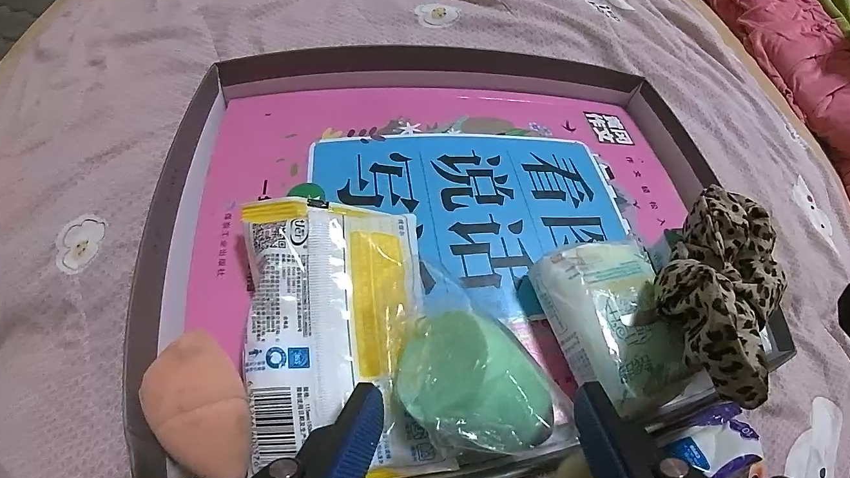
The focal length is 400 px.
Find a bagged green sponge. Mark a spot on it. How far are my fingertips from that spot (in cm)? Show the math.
Where the fingertips would meet: pixel (481, 391), depth ≈ 13.1 cm
Bagged green sponge: pixel (466, 385), depth ≈ 11.4 cm
Ahead = object depth − fingertip depth = 11.4 − 13.1 = -1.7 cm
Right of the fingertips ≈ -0.4 cm
Down from the fingertips ≈ -0.6 cm
Total distance = √(ahead² + right² + down²) = √((-1.7)² + (-0.4)² + (-0.6)²) = 1.8 cm
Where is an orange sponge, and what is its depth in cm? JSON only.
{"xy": [193, 404], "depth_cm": 9.1}
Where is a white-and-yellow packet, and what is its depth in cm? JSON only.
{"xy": [311, 314], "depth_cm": 13.5}
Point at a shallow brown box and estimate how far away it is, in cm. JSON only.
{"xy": [183, 172], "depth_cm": 14.6}
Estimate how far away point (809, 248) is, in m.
0.279
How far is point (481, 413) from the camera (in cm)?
11.3
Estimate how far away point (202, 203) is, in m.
0.157
